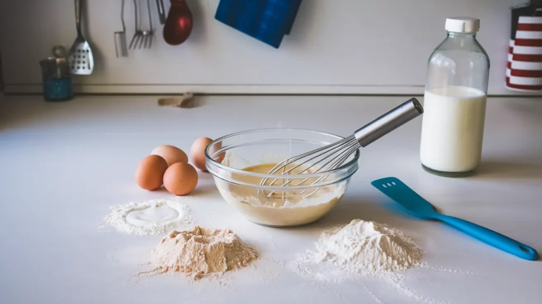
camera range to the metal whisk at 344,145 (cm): 110.8
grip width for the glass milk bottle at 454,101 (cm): 9.0
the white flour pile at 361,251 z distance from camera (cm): 97.6
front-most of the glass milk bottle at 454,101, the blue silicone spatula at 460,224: blue silicone spatula
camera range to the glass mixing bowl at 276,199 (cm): 106.2
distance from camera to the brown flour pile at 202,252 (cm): 96.4
